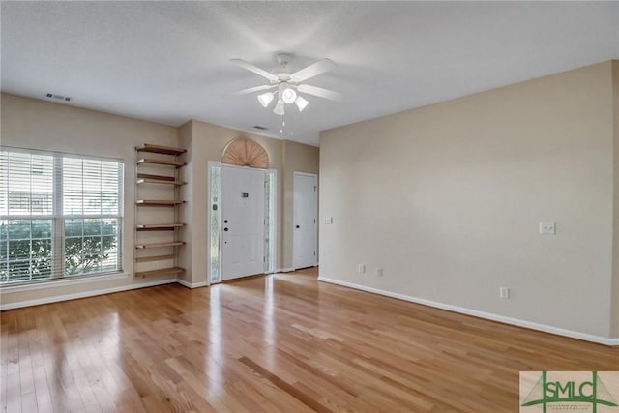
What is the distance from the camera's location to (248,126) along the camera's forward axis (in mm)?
5309

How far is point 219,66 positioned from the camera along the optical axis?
3.03 meters

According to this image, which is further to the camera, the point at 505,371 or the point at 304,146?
the point at 304,146

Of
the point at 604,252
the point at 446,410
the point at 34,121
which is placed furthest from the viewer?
the point at 34,121

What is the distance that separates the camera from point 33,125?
3.97 m

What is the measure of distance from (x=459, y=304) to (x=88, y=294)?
201 inches

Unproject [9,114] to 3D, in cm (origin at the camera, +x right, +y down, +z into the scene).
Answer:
(-377, -115, 381)

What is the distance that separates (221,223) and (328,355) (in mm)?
3297

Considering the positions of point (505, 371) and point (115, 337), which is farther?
point (115, 337)

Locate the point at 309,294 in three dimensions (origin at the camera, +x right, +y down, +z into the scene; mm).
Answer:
(7, 1324, 4570)

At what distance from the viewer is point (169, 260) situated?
5.22m

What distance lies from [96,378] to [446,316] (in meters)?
3.53

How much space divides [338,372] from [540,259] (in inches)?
97.6

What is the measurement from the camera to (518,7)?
2.13m

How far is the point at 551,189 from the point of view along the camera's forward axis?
10.4 ft

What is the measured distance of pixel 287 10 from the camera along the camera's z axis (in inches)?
85.5

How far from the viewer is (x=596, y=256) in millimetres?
2924

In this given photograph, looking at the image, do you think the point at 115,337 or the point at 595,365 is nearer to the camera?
the point at 595,365

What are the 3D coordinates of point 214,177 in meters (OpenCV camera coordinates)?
(-1.64, -0.50, 5.25)

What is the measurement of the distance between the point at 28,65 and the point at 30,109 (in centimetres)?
127

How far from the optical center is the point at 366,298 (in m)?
4.39

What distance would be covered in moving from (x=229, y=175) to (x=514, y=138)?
4.22m

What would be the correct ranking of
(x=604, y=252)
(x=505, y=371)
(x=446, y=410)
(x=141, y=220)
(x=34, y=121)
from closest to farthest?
(x=446, y=410) < (x=505, y=371) < (x=604, y=252) < (x=34, y=121) < (x=141, y=220)
